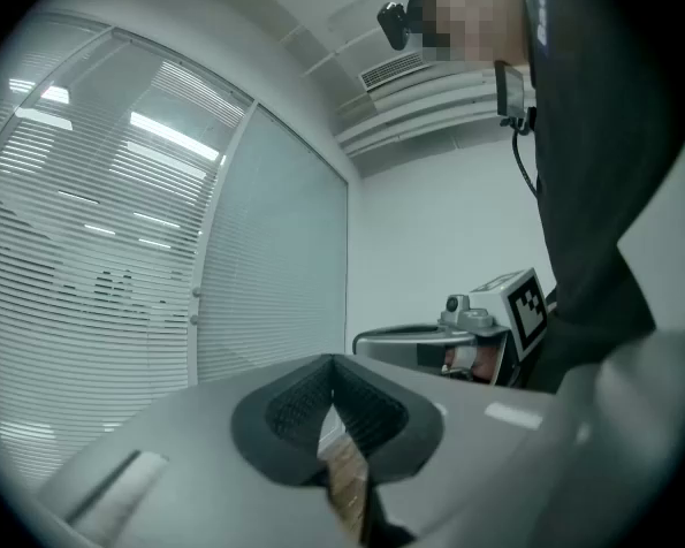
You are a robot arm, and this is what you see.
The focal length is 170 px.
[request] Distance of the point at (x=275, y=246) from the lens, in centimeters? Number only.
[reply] 77.1
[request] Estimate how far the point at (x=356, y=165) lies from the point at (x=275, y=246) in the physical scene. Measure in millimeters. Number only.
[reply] 1330
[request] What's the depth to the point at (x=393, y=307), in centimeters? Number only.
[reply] 110.9
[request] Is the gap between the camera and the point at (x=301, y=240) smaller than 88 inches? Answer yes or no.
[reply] yes
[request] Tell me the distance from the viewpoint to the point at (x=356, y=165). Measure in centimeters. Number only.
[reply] 156.9
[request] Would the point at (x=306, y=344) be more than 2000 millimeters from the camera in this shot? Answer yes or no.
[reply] no
